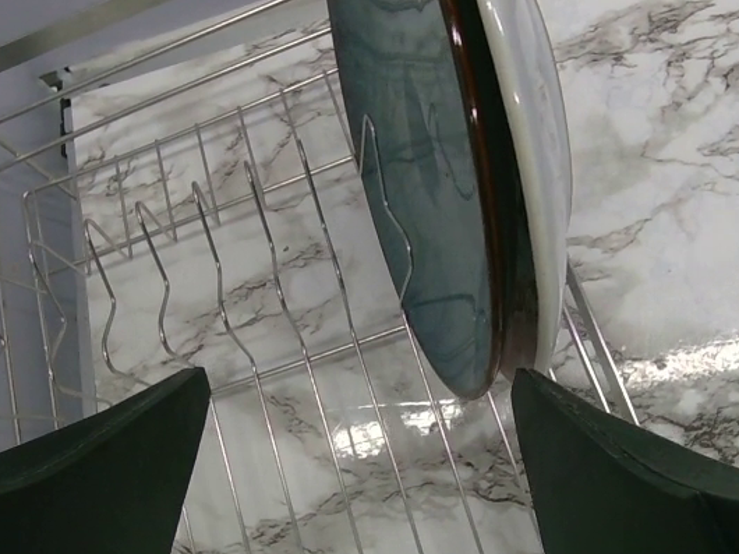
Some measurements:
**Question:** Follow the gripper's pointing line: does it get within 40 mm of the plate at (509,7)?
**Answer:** Nope.

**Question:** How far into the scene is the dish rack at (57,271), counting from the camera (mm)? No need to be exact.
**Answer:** Approx. 362 mm.

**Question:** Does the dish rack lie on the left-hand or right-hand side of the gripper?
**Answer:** Left.

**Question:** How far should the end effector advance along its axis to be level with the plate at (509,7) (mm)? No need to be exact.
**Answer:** Approx. 41 mm.

